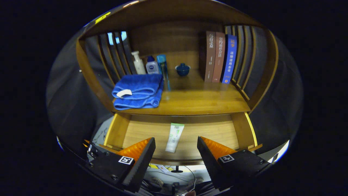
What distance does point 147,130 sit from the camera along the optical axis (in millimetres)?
345

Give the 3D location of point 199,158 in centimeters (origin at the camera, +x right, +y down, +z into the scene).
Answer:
(8.2, 22.9, 24.6)

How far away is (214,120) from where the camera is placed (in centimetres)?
34.8

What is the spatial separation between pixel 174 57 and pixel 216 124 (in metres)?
0.430

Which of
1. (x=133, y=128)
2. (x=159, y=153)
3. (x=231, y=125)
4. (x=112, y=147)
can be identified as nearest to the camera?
(x=112, y=147)

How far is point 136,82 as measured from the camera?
0.967 feet

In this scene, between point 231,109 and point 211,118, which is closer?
point 231,109

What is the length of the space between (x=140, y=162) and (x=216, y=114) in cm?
24.3

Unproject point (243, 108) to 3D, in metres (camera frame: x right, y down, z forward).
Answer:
(0.232, 0.028, 0.239)

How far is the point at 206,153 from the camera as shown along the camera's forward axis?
0.300 ft

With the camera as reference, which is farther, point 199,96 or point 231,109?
point 199,96

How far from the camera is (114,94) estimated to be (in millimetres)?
253

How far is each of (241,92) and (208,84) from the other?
146 millimetres

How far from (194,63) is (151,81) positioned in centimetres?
29.1

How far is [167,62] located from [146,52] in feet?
0.459

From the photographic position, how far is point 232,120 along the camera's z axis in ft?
1.074

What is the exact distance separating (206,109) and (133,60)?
17.95 inches

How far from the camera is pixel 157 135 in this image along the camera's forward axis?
12.91 inches

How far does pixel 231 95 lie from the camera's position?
292 mm

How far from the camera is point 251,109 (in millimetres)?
222

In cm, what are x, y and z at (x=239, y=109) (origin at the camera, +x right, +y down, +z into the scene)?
(21.1, 3.0, 24.0)

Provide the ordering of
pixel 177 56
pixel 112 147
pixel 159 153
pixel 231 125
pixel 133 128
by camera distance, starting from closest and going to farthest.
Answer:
pixel 112 147
pixel 159 153
pixel 231 125
pixel 133 128
pixel 177 56

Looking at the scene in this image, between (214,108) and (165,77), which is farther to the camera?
(165,77)
